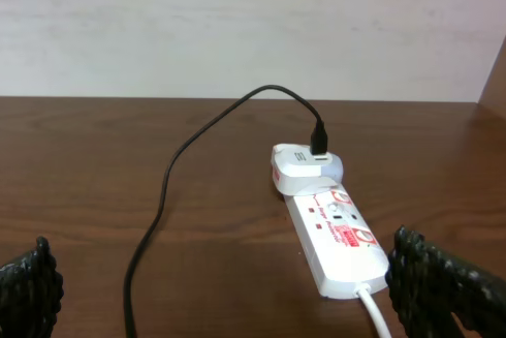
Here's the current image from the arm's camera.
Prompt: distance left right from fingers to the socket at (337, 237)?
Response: Right: 10.7 centimetres.

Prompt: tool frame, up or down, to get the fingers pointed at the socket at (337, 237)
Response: Down.

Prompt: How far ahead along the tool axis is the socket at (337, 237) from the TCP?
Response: 16.7 centimetres.

